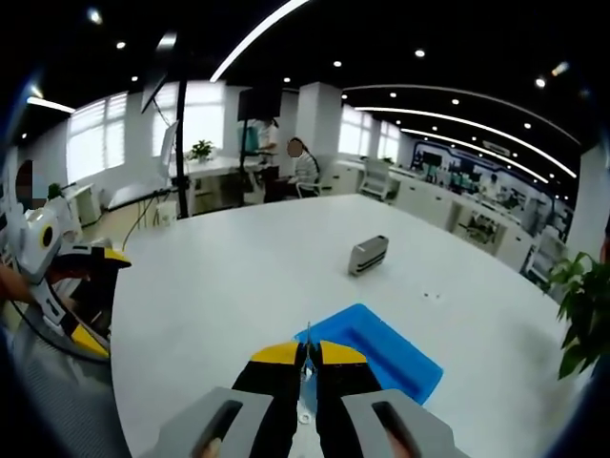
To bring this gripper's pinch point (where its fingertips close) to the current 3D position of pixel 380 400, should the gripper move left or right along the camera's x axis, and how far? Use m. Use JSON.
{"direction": "right", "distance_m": 0.020}

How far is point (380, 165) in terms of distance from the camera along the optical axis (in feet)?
8.57

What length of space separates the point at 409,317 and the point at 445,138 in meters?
6.41

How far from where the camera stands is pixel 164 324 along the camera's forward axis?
0.25 metres

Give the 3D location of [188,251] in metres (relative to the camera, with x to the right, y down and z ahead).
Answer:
(-0.297, 0.016, 0.442)

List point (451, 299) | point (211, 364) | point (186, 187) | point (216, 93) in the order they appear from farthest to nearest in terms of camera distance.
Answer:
point (216, 93)
point (186, 187)
point (451, 299)
point (211, 364)

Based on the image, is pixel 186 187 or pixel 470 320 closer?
pixel 470 320

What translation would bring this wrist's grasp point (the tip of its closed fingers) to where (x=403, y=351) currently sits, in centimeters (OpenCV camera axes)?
(12.3, 7.9, 9.3)

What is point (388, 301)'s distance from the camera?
35.9 cm

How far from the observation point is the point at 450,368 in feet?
0.71

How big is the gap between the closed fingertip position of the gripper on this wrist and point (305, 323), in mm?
188

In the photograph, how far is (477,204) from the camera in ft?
6.86

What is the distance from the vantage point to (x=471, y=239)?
10.218 feet

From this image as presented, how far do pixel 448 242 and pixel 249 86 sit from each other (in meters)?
4.82

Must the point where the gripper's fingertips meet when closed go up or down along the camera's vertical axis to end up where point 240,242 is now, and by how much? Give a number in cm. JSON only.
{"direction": "up", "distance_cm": 6.8}

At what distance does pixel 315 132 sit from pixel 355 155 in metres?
2.29

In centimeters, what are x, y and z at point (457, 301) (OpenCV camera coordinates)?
(34.6, 13.1, 36.0)

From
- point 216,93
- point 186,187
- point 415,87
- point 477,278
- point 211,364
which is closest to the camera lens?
point 211,364

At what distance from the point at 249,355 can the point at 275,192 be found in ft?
7.42

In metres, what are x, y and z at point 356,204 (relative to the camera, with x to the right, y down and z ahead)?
(0.237, -0.193, 0.933)

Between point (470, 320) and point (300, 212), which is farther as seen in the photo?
point (300, 212)

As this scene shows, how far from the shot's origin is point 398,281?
42.3 cm

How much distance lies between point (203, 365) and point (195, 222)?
50.8 centimetres

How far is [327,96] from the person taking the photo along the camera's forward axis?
335.3 cm

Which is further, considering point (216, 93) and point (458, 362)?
point (216, 93)

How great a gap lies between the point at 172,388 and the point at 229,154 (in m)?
4.60

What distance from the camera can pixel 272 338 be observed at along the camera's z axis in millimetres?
271
